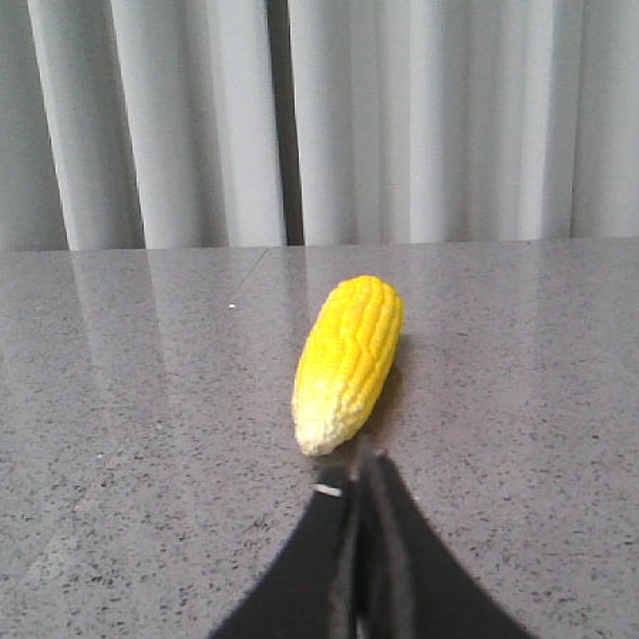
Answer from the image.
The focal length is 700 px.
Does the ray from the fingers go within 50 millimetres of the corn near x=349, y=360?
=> No
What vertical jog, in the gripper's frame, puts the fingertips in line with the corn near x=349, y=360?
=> Down 2.7 inches
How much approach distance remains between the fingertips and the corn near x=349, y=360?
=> 8.7 inches
